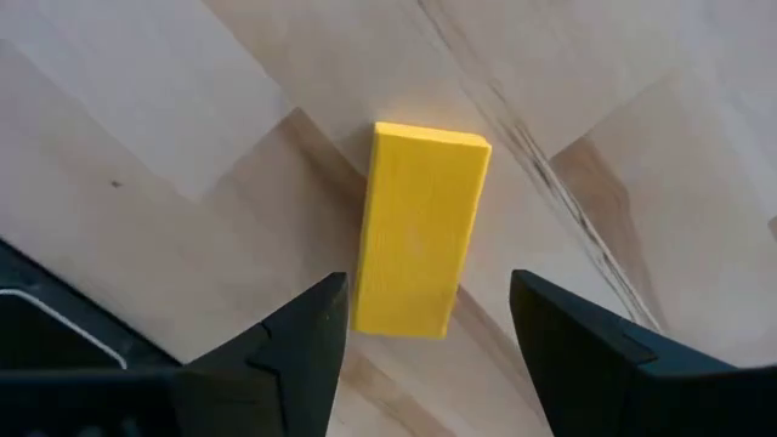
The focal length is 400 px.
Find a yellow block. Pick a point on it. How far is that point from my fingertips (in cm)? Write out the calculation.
Where the fingertips would meet: at (434, 286), depth: about 10.9 cm
Yellow block: at (430, 163), depth: about 9.7 cm
Ahead = object depth - fingertip depth = 9.7 - 10.9 = -1.2 cm
Right of the fingertips: about -0.2 cm
Down from the fingertips: about -3.2 cm
Total distance = sqrt(ahead^2 + right^2 + down^2) = sqrt((-1.2)^2 + (-0.2)^2 + (-3.2)^2) = 3.4 cm
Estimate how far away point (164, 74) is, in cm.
10.1
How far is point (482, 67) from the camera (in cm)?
10.3
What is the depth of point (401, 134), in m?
0.095
